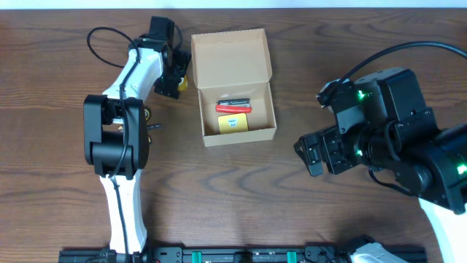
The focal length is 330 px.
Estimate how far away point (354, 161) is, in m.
0.484
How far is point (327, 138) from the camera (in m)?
0.482
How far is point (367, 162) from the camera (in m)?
0.452
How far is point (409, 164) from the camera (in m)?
0.340
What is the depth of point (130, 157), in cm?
55.5
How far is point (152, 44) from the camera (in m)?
0.705
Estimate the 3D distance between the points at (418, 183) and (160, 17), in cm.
64.2
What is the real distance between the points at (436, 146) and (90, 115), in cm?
48.3
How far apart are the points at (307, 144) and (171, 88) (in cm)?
49.4
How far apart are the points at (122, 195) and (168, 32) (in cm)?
39.9
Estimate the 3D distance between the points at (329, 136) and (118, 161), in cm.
34.3
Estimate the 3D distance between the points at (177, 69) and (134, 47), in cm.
18.1
